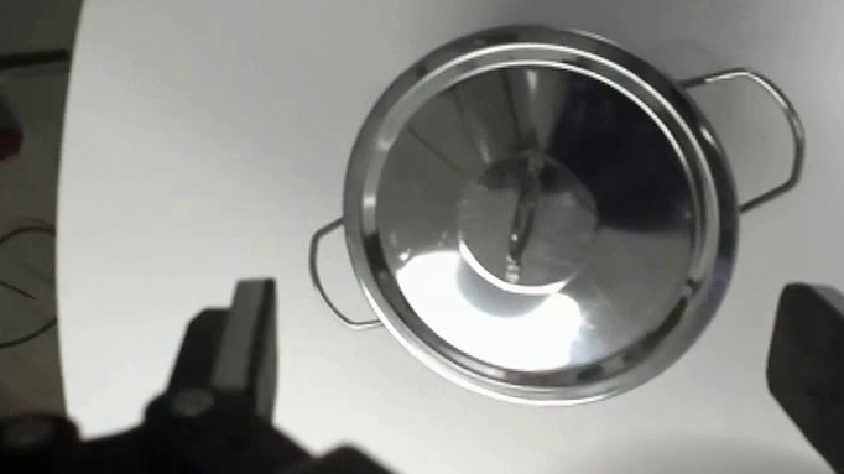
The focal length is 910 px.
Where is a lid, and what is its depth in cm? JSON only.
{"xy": [543, 209], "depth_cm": 22.6}
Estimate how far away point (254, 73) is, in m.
0.328
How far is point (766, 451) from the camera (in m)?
0.296
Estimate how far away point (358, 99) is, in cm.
31.6
